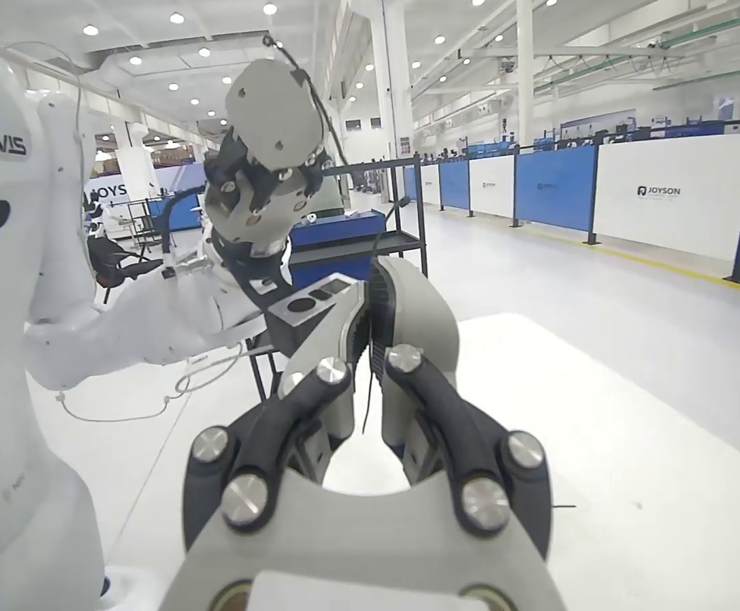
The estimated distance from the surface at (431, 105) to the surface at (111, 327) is 6.49 m.
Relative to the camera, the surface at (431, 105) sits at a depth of 5.55 m.
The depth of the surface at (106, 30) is 3.89 m.
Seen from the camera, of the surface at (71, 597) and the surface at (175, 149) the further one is the surface at (175, 149).
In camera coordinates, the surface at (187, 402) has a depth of 1.90 m.
